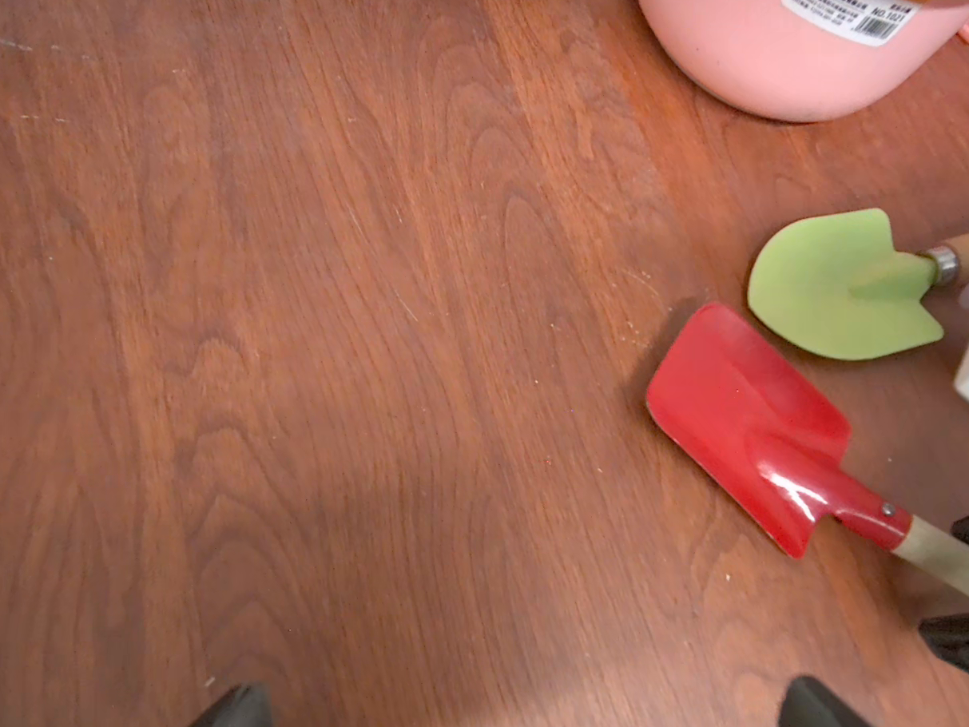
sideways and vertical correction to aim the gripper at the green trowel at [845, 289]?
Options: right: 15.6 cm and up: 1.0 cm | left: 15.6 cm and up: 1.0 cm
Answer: right: 15.6 cm and up: 1.0 cm
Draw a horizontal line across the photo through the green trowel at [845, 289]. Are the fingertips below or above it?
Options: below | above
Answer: below
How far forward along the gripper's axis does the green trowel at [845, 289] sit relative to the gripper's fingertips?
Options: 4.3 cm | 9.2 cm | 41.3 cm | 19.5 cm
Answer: 19.5 cm
